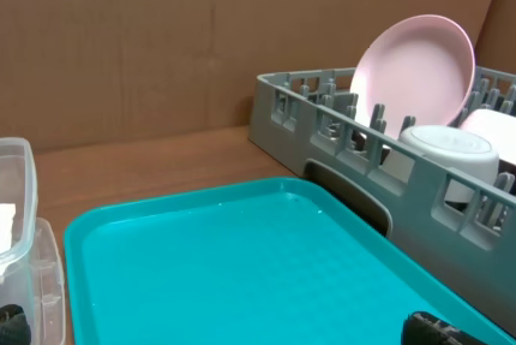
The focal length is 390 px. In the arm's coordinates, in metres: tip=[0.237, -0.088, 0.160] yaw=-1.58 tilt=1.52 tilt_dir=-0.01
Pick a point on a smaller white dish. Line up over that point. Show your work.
Smaller white dish: pixel (454, 147)
Spot straight below the gripper: below the image
Offset right in the image ≈ 0.254 m
Offset up in the image ≈ 0.315 m
Image right, in the arm's axes = (cos(yaw), sin(yaw)) = (cos(-1.58), sin(-1.58)) = (-0.009, -1.000)
Image up, in the arm's axes = (-sin(yaw), cos(yaw)) = (1.000, -0.009)
Move = offset right × image right + offset up × image up = 0.254 × (-0.009, -1.000) + 0.315 × (1.000, -0.009) = (0.313, -0.257) m
Target = tip + move = (0.237, -0.088) + (0.313, -0.257) = (0.550, -0.345) m
Length of the move = √(0.313² + (-0.257)²) = 0.405 m
Already lined up (within 0.02 m)? 0.405 ≥ 0.02, so no
